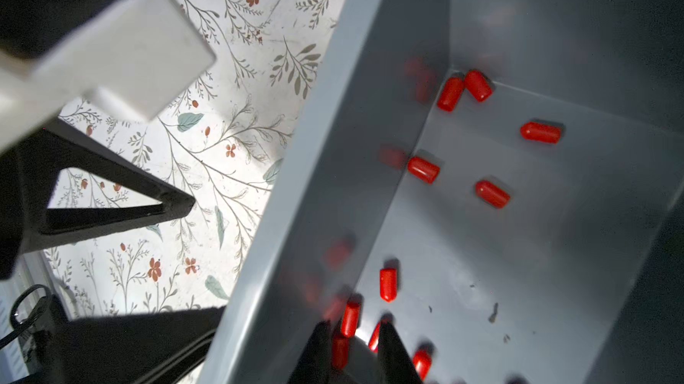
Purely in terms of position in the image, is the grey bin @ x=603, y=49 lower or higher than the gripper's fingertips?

higher

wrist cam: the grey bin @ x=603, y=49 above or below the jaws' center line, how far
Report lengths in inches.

4 in up

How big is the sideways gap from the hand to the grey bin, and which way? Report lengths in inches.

4 in to the right

